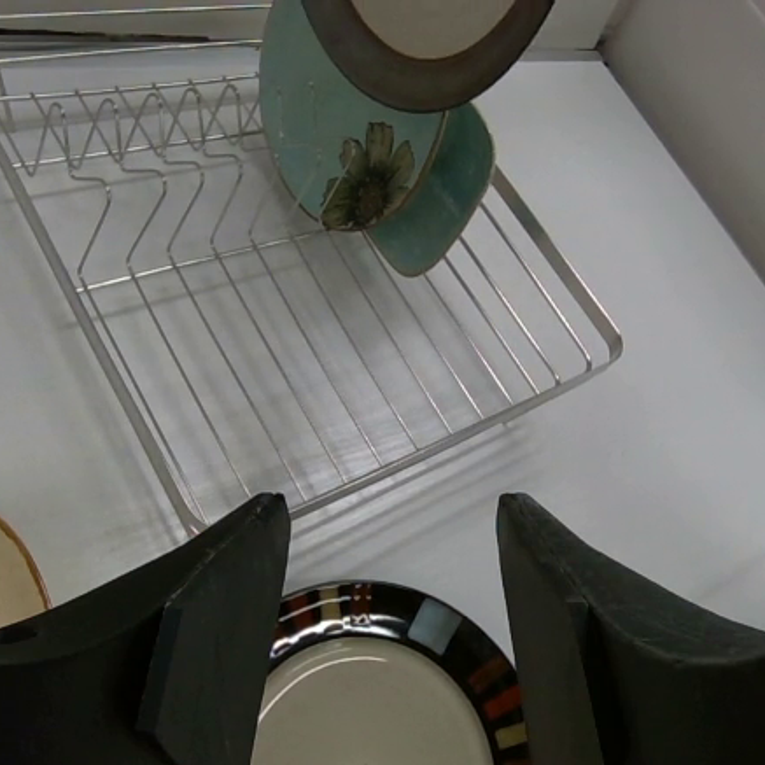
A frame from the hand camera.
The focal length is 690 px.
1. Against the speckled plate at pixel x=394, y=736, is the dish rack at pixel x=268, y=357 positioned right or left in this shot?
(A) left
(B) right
A
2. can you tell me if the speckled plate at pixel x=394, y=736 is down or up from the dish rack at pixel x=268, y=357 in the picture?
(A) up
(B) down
B
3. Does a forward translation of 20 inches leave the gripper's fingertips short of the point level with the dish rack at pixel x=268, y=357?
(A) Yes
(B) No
B
